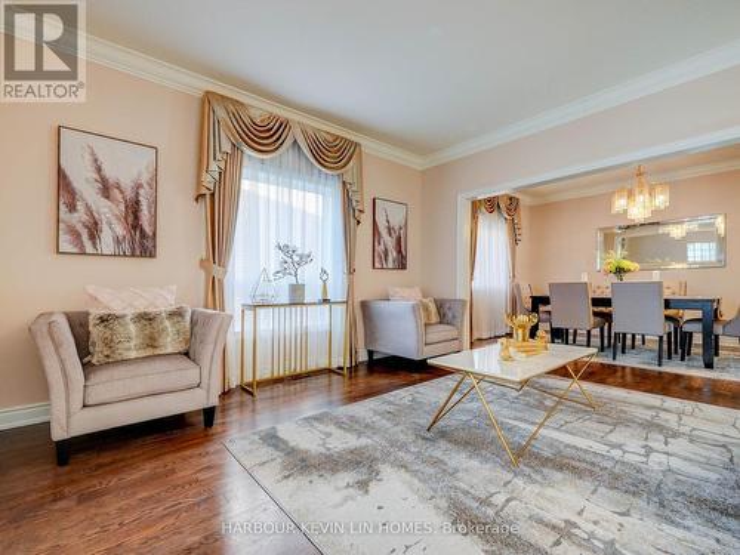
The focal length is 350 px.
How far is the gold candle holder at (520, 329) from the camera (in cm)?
270.9
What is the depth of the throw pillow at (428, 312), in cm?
434.8
